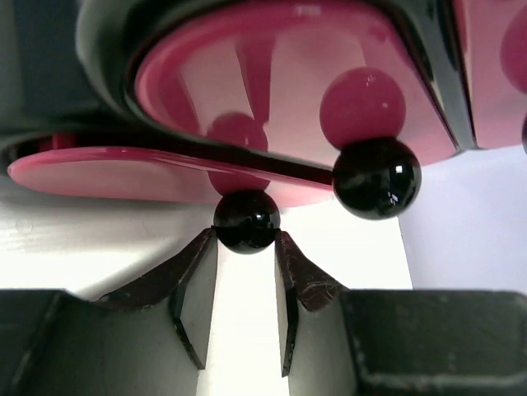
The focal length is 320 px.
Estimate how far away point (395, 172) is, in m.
0.104
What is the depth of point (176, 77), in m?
0.065
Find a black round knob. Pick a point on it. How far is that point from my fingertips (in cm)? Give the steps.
Where the fingertips would meet: pixel (245, 237), depth ≈ 14.9 cm
Black round knob: pixel (375, 171), depth ≈ 10.5 cm
Forward = object depth - fingertip depth = 10.5 - 14.9 = -4.4 cm
Right of the fingertips ≈ 4.4 cm
Down from the fingertips ≈ -2.6 cm
Total distance = sqrt(forward^2 + right^2 + down^2) = sqrt((-4.4)^2 + 4.4^2 + (-2.6)^2) = 6.7 cm
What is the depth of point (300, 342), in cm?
7.8
